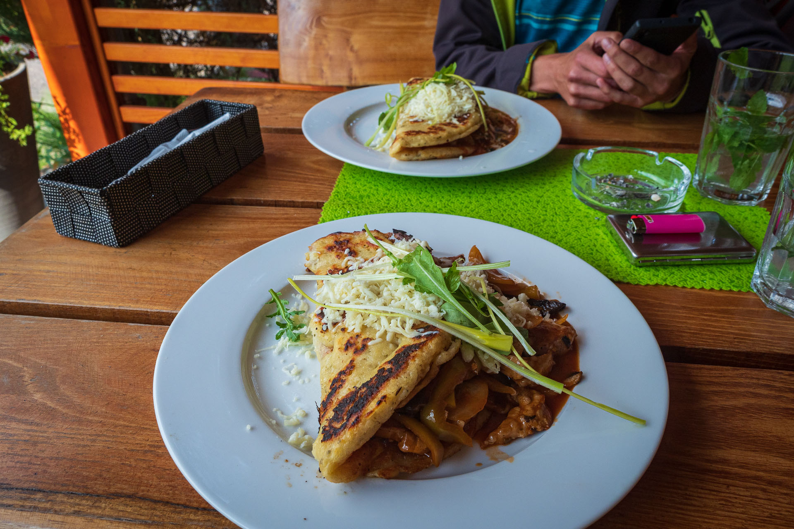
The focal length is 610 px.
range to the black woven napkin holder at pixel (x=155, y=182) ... 0.557 meters
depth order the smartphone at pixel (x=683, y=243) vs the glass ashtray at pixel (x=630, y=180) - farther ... The glass ashtray
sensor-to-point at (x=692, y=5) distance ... 0.933 meters
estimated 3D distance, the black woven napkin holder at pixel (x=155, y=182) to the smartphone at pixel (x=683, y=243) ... 0.475 meters
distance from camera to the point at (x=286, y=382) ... 0.430 meters
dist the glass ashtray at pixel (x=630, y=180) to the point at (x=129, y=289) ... 0.493 meters
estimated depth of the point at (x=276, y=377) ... 0.434 meters
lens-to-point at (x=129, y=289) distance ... 0.499 meters
